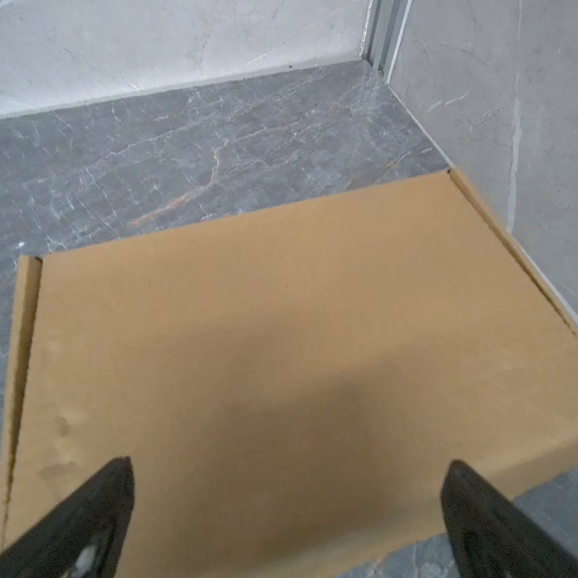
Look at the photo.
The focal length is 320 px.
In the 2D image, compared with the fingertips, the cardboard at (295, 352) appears higher.
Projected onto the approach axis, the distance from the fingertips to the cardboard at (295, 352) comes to 7 centimeters.
